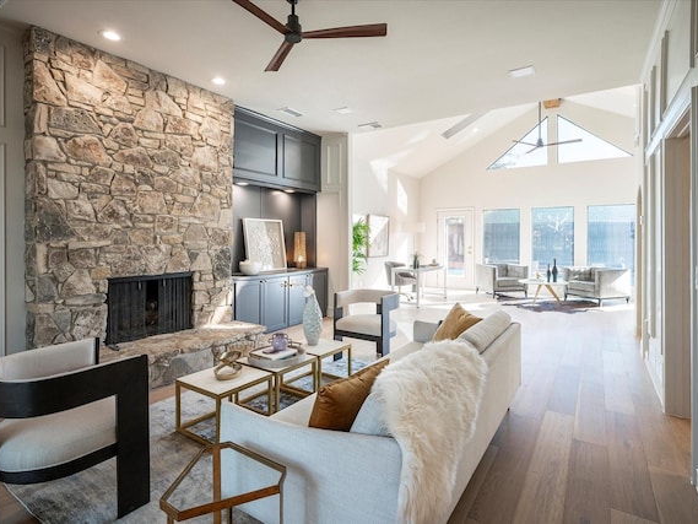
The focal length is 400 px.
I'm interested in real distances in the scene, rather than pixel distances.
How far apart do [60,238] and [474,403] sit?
3.44 meters

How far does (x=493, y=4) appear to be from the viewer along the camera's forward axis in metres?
2.95

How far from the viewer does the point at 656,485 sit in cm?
214

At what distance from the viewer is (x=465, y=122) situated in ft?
28.0

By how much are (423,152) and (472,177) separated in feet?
6.14

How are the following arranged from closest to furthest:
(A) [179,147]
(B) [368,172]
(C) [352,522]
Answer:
(C) [352,522]
(A) [179,147]
(B) [368,172]

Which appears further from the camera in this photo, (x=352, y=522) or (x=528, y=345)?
(x=528, y=345)

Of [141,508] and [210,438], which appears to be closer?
[141,508]

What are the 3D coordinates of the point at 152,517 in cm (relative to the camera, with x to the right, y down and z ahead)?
(-91, 118, 182)

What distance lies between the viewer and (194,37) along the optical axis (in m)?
3.34

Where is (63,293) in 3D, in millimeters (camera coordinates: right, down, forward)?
(-2421, 269, 3323)

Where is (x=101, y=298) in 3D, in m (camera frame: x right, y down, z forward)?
(-2.26, 0.33, 3.58)

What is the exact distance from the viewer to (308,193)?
6.50 meters

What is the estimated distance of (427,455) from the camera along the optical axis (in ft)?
4.38

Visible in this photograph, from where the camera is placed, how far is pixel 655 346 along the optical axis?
365 centimetres

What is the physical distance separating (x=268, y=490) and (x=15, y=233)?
10.7 feet

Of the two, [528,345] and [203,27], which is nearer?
[203,27]

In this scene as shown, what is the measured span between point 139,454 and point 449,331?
198cm

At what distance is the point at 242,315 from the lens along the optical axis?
504 centimetres

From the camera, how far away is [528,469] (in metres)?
2.26

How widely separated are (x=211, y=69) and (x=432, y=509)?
4.15 m

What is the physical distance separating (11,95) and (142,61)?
1.12 m

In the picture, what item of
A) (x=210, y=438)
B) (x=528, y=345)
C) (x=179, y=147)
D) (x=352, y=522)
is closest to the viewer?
(x=352, y=522)
